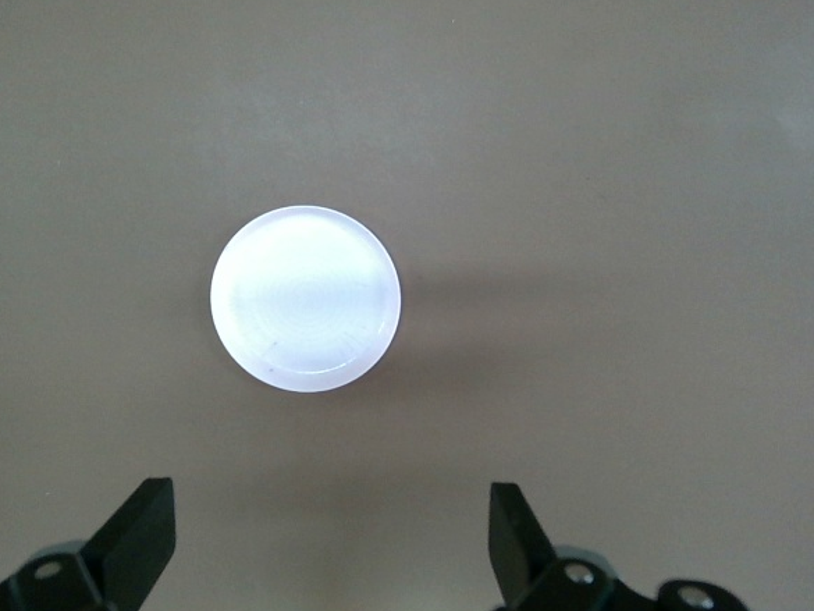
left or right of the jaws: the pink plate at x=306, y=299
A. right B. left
B. left
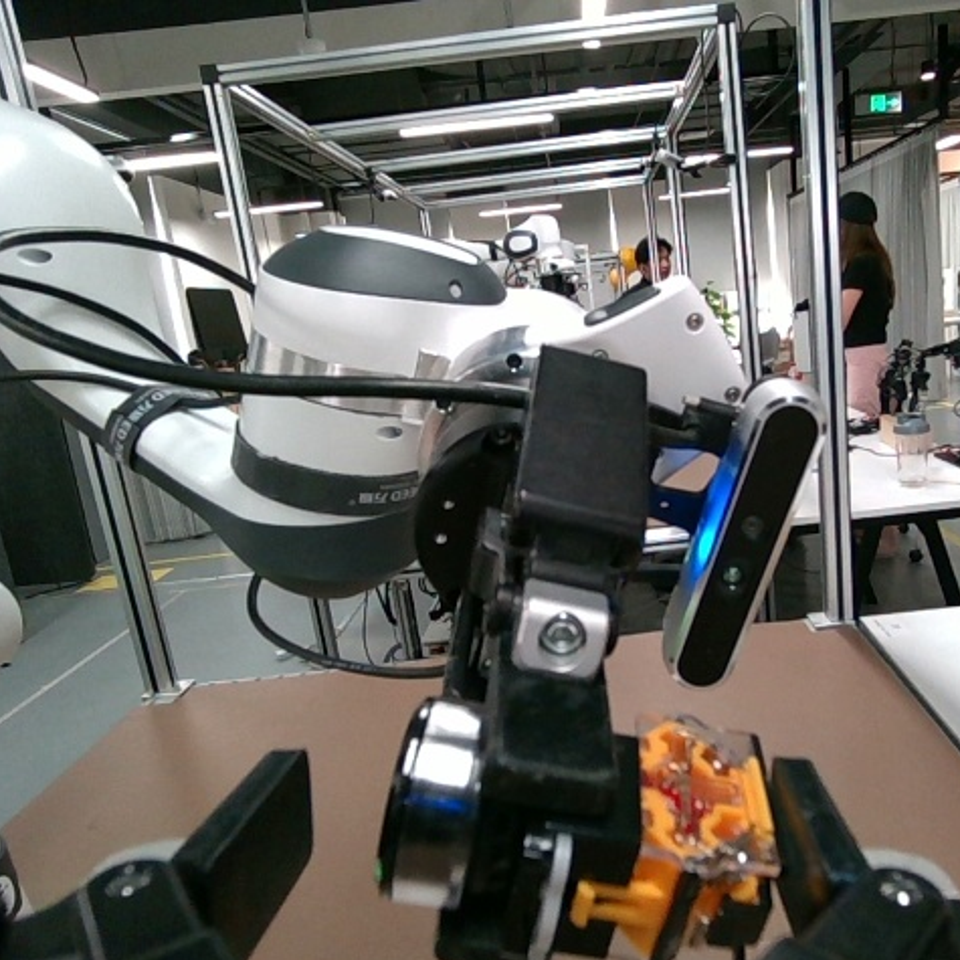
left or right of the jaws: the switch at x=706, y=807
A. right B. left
A. right
